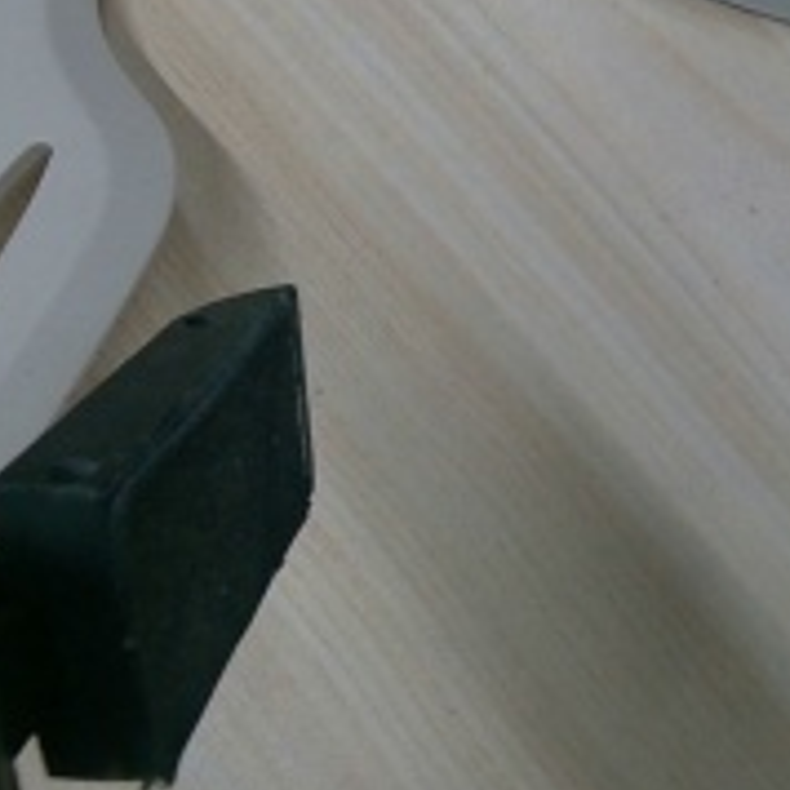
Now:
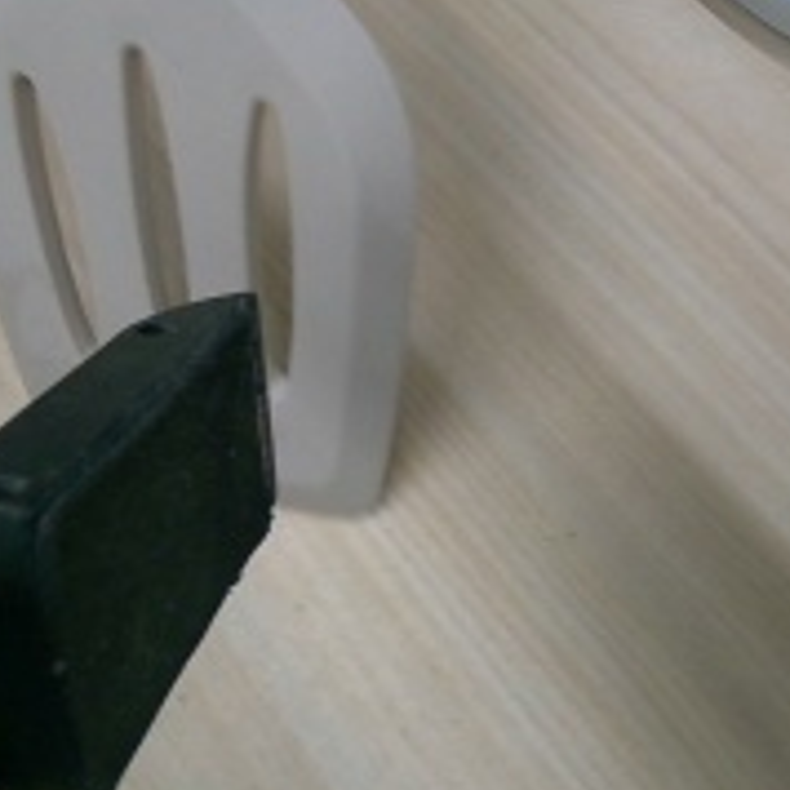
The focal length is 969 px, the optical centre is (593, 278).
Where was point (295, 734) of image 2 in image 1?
hidden
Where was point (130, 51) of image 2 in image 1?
moved
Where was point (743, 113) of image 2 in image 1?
out of view
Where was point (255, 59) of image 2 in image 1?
moved
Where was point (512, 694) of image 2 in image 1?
hidden
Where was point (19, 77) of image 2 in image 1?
moved
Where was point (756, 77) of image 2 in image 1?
out of view
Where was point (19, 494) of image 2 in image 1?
on the gripper
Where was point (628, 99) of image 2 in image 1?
out of view
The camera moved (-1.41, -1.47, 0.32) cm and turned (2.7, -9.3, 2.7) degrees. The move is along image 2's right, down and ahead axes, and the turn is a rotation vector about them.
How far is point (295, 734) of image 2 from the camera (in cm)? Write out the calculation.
Same point in image 1: hidden, so can't triangulate
Estimated depth: about 15.6 cm
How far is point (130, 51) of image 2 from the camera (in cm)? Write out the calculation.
Same point in image 1: it moved, so can't triangulate
Estimated depth: about 13.8 cm
